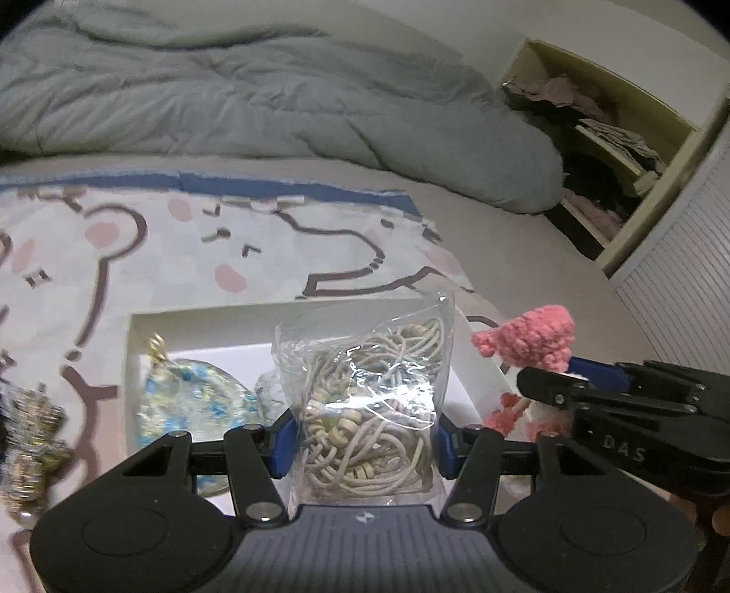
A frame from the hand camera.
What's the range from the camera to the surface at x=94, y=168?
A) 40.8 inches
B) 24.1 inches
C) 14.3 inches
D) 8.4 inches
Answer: C
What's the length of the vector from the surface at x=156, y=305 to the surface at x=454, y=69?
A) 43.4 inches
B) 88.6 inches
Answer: A
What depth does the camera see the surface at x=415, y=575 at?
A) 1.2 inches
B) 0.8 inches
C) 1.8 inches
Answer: C
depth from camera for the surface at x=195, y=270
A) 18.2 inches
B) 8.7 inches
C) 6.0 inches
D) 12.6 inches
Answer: D
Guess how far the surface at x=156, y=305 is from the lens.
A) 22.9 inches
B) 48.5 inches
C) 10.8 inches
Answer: C
